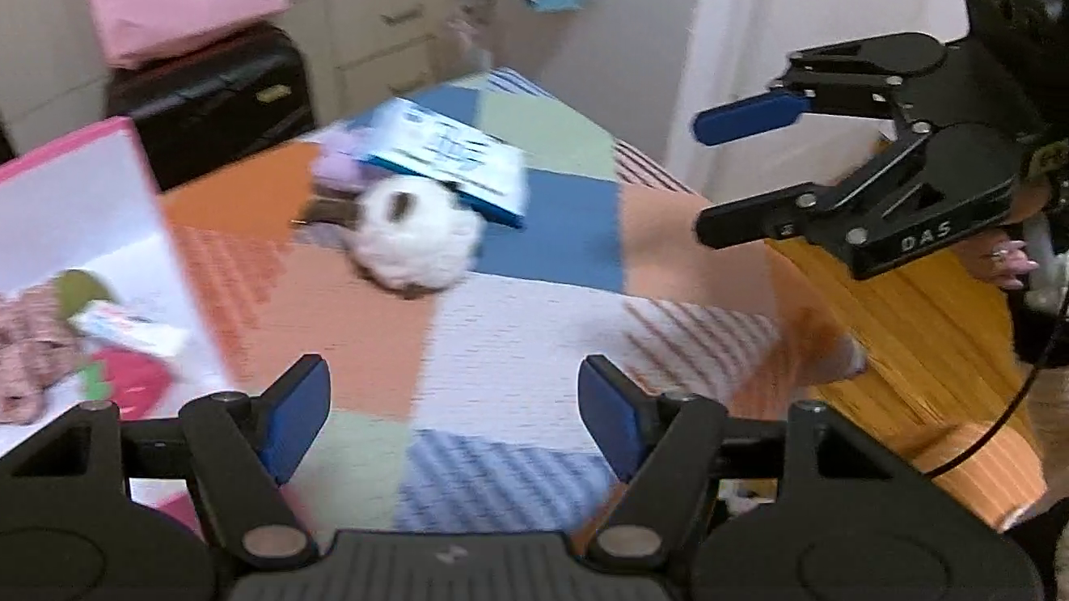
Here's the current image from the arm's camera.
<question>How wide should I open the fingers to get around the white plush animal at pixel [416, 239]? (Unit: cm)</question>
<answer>The white plush animal at pixel [416, 239]: about 8 centimetres.</answer>
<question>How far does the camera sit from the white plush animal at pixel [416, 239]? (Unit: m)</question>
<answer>Looks like 0.36 metres.</answer>
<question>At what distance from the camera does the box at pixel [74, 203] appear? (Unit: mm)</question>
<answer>The box at pixel [74, 203] sits about 381 millimetres away.</answer>
